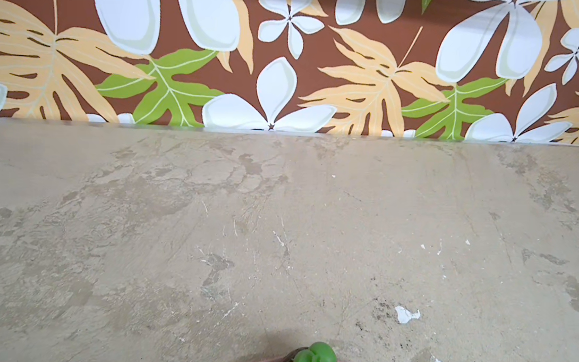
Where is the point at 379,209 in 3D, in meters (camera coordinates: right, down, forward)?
(0.130, 0.041, 0.511)

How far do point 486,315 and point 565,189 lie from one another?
1.164 feet

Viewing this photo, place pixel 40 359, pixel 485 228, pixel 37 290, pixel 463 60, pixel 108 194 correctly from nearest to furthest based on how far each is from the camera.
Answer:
pixel 40 359, pixel 37 290, pixel 108 194, pixel 485 228, pixel 463 60

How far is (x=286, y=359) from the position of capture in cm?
28.8

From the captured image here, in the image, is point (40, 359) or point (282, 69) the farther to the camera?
point (282, 69)

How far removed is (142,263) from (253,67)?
329 mm

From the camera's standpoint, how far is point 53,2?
50.2 cm

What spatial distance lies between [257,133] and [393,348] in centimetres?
37.9

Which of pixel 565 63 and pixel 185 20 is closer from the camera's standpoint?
pixel 185 20

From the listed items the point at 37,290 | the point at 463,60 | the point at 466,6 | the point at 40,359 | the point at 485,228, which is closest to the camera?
the point at 40,359

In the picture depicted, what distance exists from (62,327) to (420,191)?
0.490m

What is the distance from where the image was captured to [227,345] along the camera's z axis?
1.118 feet

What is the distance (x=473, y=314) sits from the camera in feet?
1.316

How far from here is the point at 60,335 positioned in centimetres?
33.0

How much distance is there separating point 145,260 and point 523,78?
68.1 centimetres

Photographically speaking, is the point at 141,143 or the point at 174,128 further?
the point at 174,128

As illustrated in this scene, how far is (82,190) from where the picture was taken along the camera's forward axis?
466 mm

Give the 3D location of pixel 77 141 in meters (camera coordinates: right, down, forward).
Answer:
(-0.300, -0.048, 0.533)

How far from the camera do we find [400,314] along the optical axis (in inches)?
15.33

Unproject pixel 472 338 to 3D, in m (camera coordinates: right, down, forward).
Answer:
(0.207, 0.167, 0.377)

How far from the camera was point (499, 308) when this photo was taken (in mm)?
412

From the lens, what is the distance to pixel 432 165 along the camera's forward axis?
610 millimetres

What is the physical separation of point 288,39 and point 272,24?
0.100 feet
